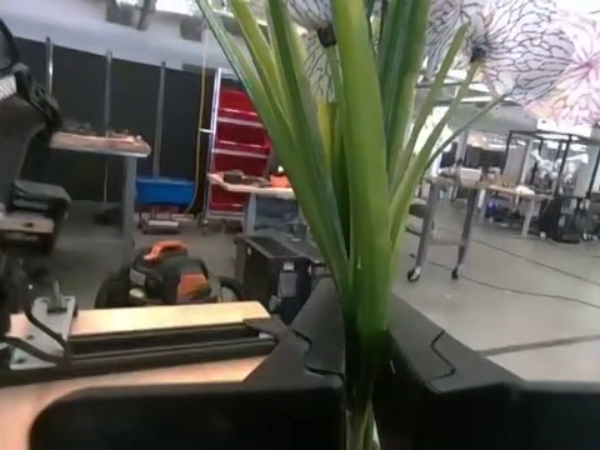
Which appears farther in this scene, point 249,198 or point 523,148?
point 523,148

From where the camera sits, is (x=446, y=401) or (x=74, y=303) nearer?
(x=446, y=401)

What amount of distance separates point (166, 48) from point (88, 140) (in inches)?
87.60

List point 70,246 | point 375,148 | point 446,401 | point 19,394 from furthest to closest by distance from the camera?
point 70,246 → point 19,394 → point 375,148 → point 446,401

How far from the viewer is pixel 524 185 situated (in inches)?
183.72

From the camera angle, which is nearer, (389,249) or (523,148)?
(389,249)

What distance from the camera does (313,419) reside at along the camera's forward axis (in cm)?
3.4

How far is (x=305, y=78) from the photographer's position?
8.4 cm

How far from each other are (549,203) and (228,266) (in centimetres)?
420.6

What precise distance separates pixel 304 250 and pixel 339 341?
2.30 m

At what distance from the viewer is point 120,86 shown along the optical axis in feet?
12.59

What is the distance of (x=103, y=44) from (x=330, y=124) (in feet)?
15.04

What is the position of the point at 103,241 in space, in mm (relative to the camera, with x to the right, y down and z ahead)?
(-1268, 109, 2631)

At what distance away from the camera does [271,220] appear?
3.75 m

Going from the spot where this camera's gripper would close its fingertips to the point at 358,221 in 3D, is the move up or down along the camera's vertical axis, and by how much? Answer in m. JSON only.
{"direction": "up", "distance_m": 0.020}

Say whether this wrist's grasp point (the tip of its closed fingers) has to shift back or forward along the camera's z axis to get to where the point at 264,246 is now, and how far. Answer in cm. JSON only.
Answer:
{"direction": "forward", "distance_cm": 224.8}

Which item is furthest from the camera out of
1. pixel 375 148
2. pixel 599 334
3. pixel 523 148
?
pixel 523 148

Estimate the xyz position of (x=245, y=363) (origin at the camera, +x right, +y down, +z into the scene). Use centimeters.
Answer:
(-7.4, 18.9, 55.0)

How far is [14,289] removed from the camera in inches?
17.29

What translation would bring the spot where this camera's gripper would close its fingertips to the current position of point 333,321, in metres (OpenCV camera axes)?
(-0.008, 0.000, -0.030)

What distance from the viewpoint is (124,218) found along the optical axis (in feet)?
8.53

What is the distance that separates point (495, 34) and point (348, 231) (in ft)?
0.23

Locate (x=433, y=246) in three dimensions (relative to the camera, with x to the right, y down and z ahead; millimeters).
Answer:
(1443, 237, 4291)

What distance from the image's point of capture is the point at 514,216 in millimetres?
5125

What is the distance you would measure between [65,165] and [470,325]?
122.08 inches

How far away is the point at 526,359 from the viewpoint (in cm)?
245.2

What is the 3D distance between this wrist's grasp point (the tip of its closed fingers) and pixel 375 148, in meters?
0.05
